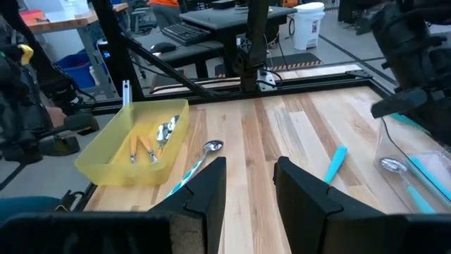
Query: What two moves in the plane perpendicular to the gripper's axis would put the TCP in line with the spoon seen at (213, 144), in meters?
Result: 0.045 to the left, 0.171 down
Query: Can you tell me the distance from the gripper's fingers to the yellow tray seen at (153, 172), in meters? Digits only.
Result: 0.377
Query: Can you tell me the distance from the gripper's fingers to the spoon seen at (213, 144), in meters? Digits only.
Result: 0.438
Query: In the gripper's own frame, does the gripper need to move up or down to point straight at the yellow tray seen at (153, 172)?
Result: down
